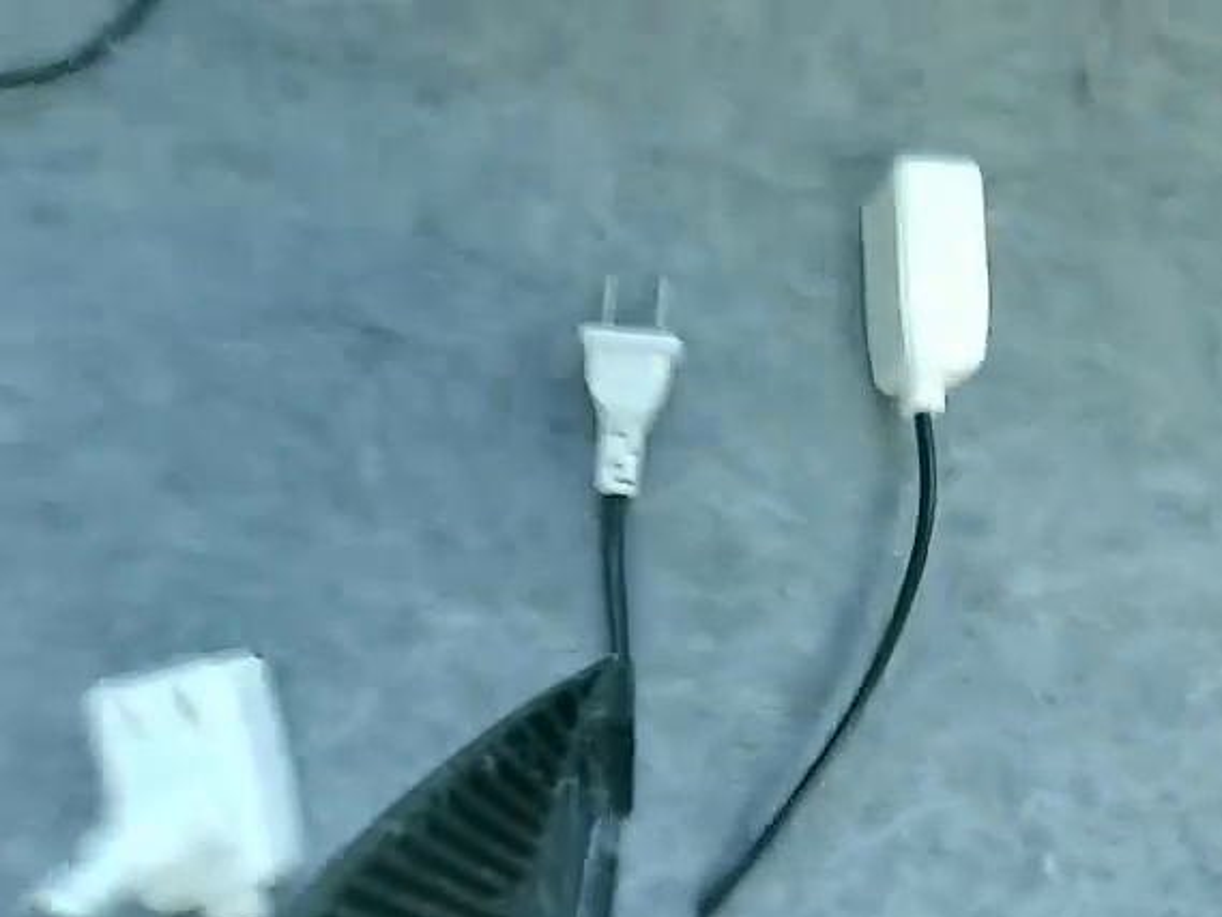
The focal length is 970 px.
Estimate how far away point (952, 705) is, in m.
0.222
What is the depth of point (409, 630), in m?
0.224
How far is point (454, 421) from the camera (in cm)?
23.4
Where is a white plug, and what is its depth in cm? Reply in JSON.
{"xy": [924, 220], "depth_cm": 21.9}
